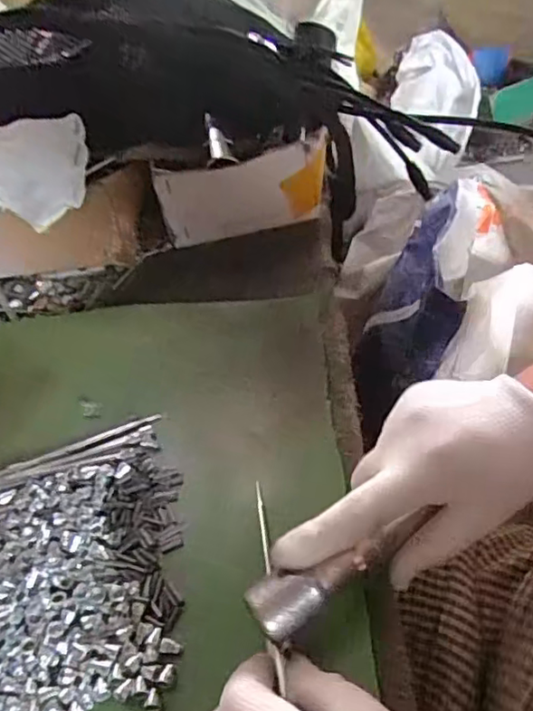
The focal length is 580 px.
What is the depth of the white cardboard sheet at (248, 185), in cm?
45.1
